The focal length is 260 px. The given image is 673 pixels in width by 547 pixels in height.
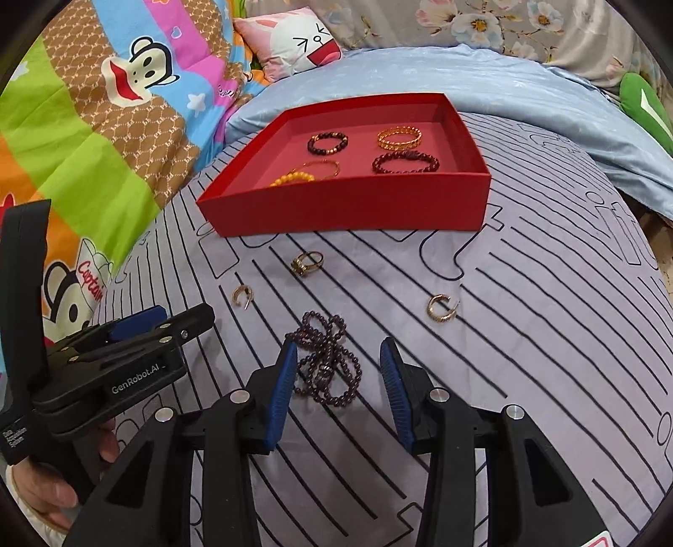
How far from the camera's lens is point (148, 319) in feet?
0.558

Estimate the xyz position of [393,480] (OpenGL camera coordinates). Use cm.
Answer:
(2.7, -9.8, -10.0)

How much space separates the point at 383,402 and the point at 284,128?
37.9cm

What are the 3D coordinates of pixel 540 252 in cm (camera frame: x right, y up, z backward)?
(15.0, 2.3, -14.9)

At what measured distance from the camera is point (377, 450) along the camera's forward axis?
11.2 cm

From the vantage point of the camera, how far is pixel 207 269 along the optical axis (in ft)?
0.735

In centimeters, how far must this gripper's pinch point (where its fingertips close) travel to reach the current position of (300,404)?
4.0

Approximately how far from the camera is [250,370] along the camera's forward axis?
0.156 meters

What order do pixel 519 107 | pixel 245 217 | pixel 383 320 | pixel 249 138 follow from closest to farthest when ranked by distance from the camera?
1. pixel 383 320
2. pixel 245 217
3. pixel 519 107
4. pixel 249 138

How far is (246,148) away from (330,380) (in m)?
0.267

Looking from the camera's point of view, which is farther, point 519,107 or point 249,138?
point 249,138

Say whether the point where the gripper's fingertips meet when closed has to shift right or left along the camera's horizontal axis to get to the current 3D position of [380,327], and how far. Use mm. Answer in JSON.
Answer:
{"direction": "right", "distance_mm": 24}

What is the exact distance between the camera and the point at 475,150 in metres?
0.161

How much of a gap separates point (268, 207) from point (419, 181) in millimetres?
117

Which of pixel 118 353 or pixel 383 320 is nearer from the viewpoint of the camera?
pixel 118 353

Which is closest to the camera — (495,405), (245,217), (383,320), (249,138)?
(495,405)

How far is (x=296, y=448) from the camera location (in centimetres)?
12.1

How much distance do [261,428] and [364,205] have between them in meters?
0.155

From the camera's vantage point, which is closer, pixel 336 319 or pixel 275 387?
pixel 275 387

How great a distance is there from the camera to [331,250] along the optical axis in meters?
0.198

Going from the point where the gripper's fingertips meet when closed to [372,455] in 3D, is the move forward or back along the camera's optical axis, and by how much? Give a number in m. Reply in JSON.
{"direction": "back", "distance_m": 0.018}

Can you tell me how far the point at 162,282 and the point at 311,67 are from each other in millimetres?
941

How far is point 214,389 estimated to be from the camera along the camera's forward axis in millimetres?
152

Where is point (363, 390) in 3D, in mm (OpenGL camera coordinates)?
(14, -59, -134)

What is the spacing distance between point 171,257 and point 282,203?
16.3 centimetres

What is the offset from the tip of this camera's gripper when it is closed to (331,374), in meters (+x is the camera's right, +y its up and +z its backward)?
(-0.005, -0.015, -0.012)

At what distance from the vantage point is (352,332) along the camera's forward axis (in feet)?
0.512
